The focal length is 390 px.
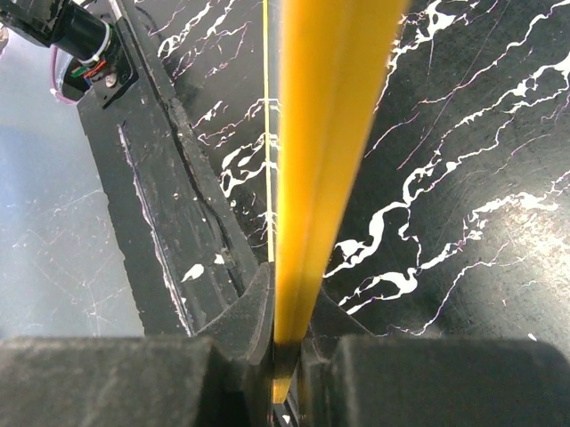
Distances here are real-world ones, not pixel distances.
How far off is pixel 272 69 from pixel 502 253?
0.267 m

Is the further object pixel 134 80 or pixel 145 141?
pixel 134 80

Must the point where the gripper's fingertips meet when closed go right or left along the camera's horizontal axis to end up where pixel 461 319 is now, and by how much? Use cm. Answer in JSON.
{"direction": "right", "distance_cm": 11.8}

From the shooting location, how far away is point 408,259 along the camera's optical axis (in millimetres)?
281

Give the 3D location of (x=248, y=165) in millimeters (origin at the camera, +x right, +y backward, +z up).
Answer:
(-36, -376, 46)

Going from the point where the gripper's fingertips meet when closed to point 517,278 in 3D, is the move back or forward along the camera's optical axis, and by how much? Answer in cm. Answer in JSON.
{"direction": "forward", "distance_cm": 9.5}

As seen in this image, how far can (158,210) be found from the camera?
42.7cm

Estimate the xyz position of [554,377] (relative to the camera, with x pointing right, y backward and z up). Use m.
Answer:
(0.022, -0.031, -0.014)

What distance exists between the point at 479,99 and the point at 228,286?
26.0 centimetres

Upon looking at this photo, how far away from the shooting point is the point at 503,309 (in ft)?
0.800

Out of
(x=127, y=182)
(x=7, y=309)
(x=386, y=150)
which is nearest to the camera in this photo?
(x=386, y=150)

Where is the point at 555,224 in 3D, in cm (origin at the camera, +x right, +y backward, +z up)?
(17.1, -23.9, -0.7)

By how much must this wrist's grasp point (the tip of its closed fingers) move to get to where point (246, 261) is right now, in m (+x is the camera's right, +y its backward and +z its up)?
(-0.036, -0.207, -0.023)

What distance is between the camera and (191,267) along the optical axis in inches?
15.20

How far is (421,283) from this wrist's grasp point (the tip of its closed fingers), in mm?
159

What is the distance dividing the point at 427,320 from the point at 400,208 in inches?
3.29

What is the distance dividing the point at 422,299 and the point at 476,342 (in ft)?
0.836

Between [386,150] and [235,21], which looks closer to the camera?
[386,150]

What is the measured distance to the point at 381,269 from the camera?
289 mm

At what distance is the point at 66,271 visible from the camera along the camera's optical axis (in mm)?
487

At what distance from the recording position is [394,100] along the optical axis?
0.313m

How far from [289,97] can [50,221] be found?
0.583 m

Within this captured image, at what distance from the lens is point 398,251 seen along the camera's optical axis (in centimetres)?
28.5

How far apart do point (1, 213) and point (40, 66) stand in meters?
0.249

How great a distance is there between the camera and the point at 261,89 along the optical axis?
1.269ft

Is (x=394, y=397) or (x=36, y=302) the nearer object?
(x=394, y=397)

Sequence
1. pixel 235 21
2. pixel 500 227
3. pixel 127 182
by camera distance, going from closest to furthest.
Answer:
pixel 500 227 → pixel 235 21 → pixel 127 182
